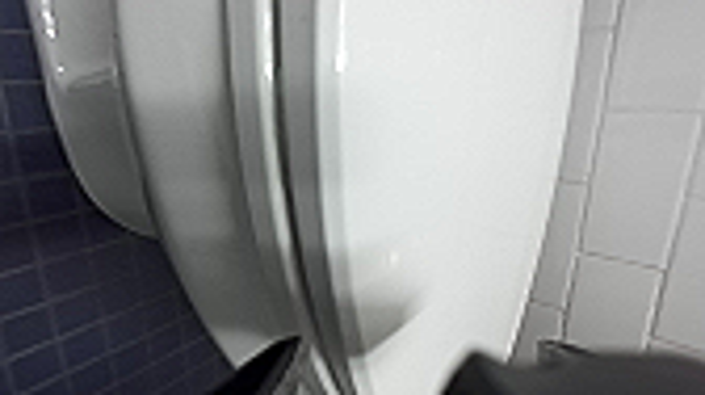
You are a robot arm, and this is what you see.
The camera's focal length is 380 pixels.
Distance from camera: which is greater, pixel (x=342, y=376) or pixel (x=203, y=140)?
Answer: Pixel (x=342, y=376).
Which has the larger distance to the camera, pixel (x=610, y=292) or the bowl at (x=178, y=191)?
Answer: Pixel (x=610, y=292).
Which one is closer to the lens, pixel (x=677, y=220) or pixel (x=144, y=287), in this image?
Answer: Pixel (x=677, y=220).
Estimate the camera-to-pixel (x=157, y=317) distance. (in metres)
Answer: 0.578 meters.
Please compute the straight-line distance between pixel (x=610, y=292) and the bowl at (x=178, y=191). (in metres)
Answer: 0.474 meters.
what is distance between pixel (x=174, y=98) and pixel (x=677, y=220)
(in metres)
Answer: 0.470 meters.
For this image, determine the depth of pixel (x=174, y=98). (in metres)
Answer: 0.137 meters.
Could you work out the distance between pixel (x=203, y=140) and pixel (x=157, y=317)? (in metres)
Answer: 0.537 meters.
